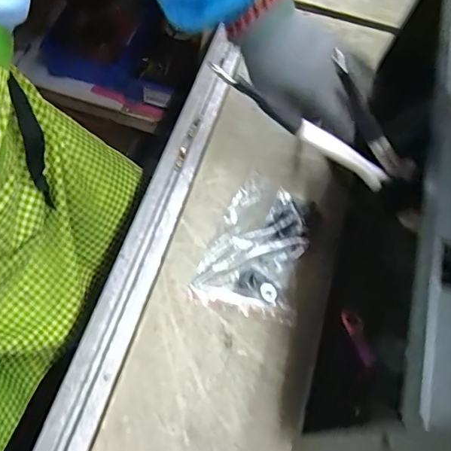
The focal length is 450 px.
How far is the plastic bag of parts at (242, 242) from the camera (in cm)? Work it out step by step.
Edge pixels: (272, 185), (239, 312)
True span ≈ 12.8 cm
Span in pixels = √((272 - 239)² + (312 - 185)²) = 131 px
Distance from the camera = focal length × true span / span in pixels = 450 × 12.8 / 131 = 44.0 cm
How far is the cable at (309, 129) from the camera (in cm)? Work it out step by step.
Edge pixels: (209, 63), (384, 184)
True span ≈ 14.5 cm
Span in pixels = √((384 - 209)² + (184 - 63)²) = 213 px
Distance from the camera = focal length × true span / span in pixels = 450 × 14.5 / 213 = 30.6 cm
